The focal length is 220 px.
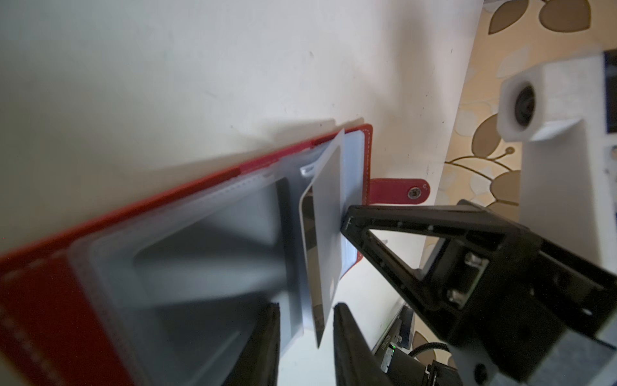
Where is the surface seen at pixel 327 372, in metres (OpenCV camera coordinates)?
(0.017, 0.152, 0.196)

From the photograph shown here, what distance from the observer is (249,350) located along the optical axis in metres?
0.068

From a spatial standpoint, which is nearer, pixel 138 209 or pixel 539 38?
pixel 138 209

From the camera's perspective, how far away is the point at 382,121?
167mm

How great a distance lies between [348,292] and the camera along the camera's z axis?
19.5 centimetres

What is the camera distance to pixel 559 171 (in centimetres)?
10.7

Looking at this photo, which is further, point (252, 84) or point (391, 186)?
point (391, 186)

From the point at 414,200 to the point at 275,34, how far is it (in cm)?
14.8

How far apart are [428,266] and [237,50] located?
0.150 meters

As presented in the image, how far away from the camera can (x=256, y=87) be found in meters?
0.072

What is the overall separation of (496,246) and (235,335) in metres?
0.129

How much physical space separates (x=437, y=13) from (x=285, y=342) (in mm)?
307

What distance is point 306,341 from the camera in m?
0.152

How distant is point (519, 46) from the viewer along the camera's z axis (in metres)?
0.520

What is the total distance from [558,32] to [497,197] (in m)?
0.362

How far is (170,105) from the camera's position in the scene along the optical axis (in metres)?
0.055

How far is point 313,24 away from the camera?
8.6cm

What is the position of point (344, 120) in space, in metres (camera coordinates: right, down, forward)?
(0.020, -0.038, 0.122)

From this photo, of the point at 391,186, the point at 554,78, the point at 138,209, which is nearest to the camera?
the point at 138,209

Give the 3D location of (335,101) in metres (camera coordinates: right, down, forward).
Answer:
(0.014, -0.043, 0.109)

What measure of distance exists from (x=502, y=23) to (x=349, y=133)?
28.24 inches

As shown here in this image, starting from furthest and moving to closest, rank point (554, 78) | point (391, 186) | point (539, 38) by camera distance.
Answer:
point (539, 38) > point (391, 186) > point (554, 78)

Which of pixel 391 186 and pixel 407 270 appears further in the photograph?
pixel 391 186
